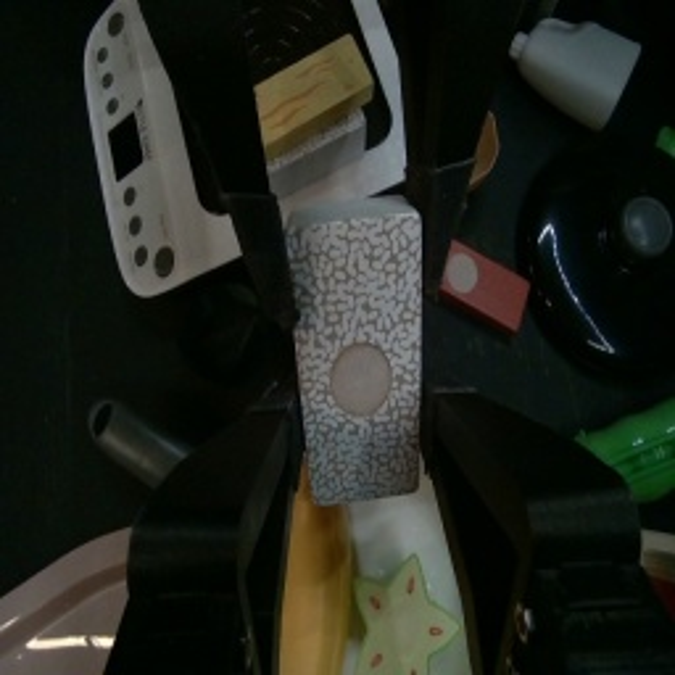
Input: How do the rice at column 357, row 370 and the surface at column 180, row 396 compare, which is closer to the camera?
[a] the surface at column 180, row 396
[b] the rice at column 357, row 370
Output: b
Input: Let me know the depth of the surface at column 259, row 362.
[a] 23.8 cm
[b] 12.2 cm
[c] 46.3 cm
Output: a
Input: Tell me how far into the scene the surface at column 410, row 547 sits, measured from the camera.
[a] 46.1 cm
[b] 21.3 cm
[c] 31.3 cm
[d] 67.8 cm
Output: b
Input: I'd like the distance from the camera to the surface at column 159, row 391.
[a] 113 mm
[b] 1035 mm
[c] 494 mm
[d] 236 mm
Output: d
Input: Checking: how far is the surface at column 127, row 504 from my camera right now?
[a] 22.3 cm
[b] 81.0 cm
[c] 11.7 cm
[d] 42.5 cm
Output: a
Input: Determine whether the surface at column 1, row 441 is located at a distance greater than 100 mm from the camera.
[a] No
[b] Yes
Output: b
